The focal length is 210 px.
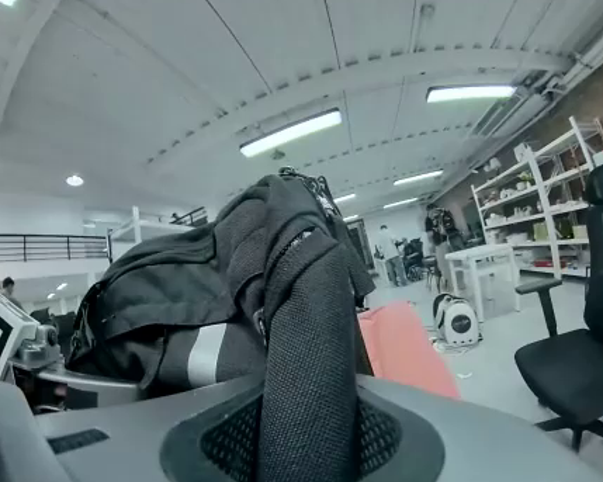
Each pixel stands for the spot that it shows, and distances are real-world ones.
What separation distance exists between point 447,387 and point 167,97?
9.159ft

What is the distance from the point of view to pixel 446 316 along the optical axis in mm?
1621

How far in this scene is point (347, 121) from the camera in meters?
2.852

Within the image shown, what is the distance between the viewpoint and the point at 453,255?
7.936ft

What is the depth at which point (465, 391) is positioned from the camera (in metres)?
0.969

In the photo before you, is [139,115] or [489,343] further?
[139,115]

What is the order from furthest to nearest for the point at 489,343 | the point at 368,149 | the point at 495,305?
1. the point at 368,149
2. the point at 495,305
3. the point at 489,343

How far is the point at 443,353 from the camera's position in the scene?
5.023 feet

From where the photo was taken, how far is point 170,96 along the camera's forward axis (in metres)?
1.724

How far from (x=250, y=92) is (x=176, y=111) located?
80.3cm

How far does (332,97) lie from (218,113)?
1.309 m

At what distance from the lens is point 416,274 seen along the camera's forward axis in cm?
495.4

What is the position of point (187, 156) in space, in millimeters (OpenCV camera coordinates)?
(-1406, -1074, 2438)

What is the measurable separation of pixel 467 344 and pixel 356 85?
2.738 m

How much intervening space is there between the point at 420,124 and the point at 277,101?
246.7cm

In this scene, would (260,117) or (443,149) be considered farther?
(443,149)

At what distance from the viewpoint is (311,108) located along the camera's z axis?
2.446m

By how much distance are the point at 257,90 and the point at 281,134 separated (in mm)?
528

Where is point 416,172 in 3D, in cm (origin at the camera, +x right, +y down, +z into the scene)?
(294.8, -184.8, 504.0)

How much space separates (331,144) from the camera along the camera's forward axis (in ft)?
11.097

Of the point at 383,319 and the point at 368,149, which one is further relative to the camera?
the point at 368,149

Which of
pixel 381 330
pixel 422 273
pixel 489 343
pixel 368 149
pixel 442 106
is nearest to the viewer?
pixel 381 330

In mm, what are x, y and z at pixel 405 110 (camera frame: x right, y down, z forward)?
(1475, -1940, 2705)
